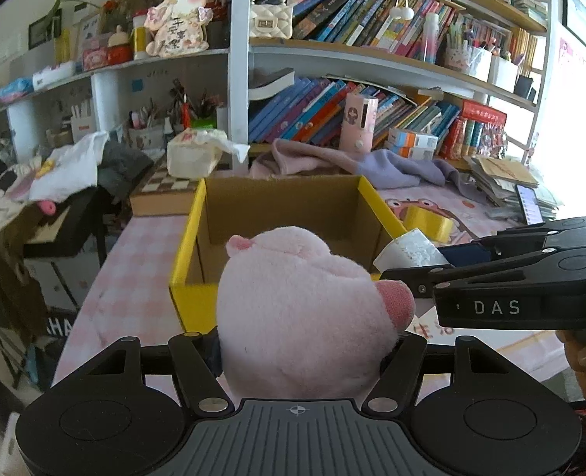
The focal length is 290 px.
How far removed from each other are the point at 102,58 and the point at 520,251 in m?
0.902

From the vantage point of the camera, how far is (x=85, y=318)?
1.005 ft

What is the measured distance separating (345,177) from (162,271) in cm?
30.2

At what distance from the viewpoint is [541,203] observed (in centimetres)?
58.1

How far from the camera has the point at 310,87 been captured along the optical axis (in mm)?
684

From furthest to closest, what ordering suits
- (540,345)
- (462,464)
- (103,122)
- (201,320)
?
1. (103,122)
2. (540,345)
3. (201,320)
4. (462,464)

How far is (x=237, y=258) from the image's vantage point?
121 millimetres

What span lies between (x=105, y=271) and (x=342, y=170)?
1.751 ft

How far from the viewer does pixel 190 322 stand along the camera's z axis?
9.63 inches

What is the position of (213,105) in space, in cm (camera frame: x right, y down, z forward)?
(-22.5, -37.7, 74.0)

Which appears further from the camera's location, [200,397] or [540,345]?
[540,345]

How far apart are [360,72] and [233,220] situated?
679 mm

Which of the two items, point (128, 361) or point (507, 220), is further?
point (507, 220)

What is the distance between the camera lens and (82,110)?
0.641 meters

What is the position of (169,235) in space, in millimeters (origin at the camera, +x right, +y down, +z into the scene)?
(-212, -5, 467)

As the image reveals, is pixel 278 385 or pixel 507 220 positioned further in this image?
pixel 507 220

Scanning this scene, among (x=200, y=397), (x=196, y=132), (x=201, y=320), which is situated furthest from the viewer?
(x=196, y=132)

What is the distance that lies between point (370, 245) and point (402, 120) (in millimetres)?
530

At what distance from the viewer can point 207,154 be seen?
0.510m

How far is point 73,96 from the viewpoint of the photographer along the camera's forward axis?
29.03 inches

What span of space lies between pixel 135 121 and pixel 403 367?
910mm

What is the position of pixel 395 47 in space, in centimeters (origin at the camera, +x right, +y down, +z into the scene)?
(27.0, -51.8, 61.9)

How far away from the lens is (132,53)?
549 millimetres
